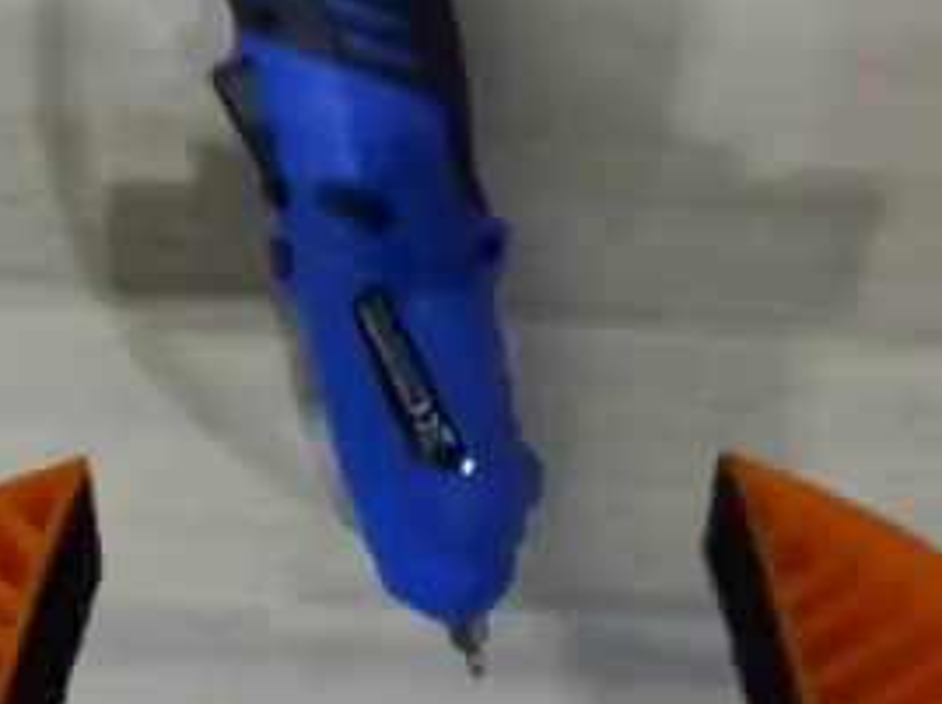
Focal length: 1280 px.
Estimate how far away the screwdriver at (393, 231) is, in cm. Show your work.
True span ≈ 5.1 cm
Endpoints: (273, 259), (489, 210)
Span in the image = √((489 − 273)² + (259 − 210)²) = 221 px
Depth = focal length × true span / span in the image = 1280 × 5.1 / 221 = 29.5 cm
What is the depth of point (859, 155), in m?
0.32
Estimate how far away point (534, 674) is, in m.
0.38
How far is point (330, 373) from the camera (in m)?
0.30
